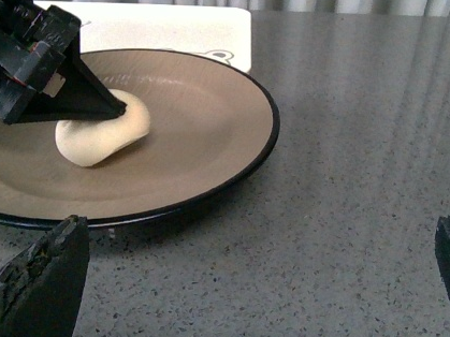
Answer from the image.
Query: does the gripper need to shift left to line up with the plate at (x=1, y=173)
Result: Yes.
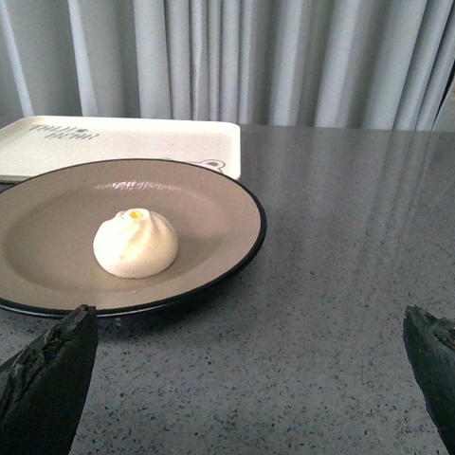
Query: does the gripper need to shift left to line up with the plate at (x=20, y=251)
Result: Yes.
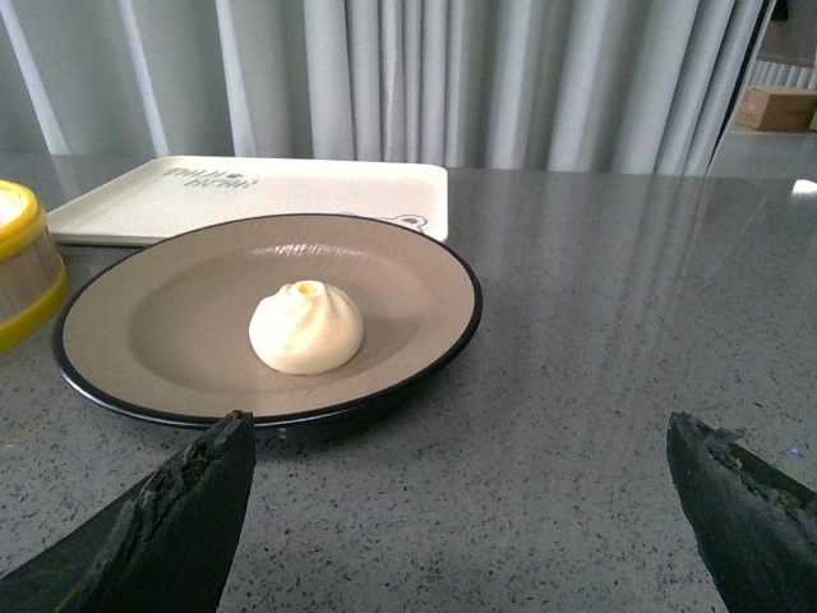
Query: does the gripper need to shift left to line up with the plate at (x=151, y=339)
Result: Yes.
